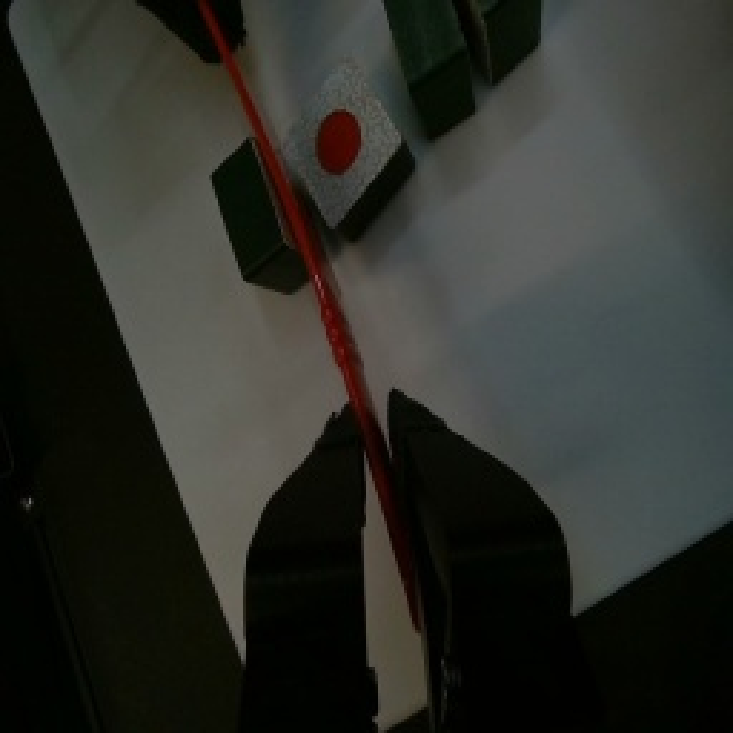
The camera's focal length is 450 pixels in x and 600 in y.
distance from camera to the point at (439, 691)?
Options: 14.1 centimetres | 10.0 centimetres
10.0 centimetres
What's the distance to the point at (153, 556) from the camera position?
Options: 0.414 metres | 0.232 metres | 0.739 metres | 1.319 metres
0.232 metres
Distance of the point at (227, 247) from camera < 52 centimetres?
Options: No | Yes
Yes
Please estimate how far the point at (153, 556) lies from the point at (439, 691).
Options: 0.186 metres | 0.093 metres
0.186 metres
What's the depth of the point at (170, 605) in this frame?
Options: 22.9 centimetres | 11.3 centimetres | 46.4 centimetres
22.9 centimetres
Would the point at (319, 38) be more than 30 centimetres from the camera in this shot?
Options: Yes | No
No
